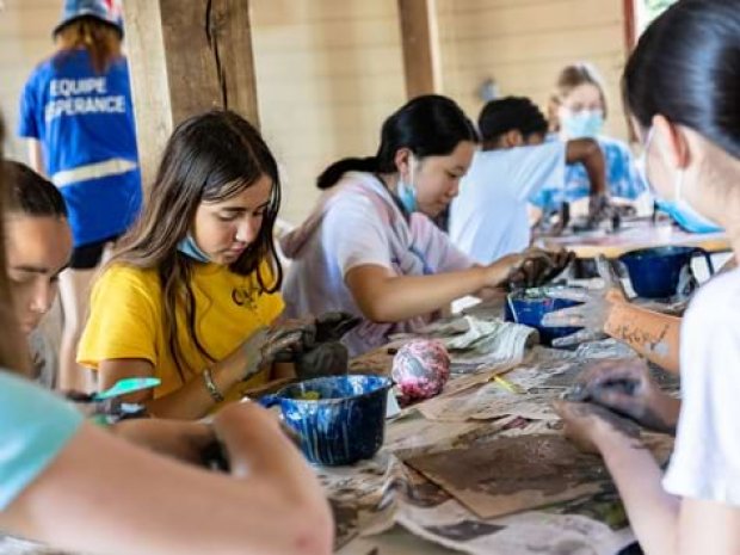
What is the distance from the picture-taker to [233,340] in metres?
1.95

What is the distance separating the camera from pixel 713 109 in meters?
0.95

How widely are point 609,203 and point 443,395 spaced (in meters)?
2.54

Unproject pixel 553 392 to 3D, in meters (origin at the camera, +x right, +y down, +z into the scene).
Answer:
(0.28, 0.18, 1.52)

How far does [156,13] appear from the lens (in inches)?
81.4

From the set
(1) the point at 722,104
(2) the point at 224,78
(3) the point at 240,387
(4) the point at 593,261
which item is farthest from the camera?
(4) the point at 593,261

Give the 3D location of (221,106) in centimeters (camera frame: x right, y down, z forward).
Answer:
(-33, -38, 216)

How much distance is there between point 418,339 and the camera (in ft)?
6.38

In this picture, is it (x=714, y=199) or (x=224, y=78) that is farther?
(x=224, y=78)

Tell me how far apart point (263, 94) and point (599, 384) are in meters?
4.17

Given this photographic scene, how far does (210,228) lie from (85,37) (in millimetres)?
1998

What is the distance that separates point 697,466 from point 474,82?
16.0ft

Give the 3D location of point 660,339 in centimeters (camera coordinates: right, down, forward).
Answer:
(44, 9, 149)

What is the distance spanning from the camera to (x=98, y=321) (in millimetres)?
1754

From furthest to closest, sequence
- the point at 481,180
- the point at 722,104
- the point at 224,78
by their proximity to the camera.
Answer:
1. the point at 481,180
2. the point at 224,78
3. the point at 722,104

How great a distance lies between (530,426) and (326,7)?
418 cm

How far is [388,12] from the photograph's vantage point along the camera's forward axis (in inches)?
206

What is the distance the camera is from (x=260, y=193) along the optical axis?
1.82 metres

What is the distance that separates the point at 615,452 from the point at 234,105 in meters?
1.37

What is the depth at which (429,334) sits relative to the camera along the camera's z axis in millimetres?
2059

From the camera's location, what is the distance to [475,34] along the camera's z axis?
218 inches

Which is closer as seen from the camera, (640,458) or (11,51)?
(640,458)

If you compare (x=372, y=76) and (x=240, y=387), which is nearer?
(x=240, y=387)
